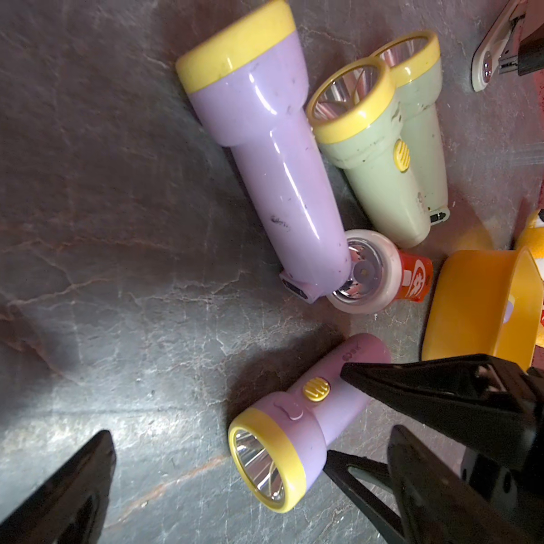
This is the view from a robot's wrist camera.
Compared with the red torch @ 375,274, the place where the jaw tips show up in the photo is lower.
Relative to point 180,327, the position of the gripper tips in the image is lower.
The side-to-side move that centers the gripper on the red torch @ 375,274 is 7.0 centimeters right.
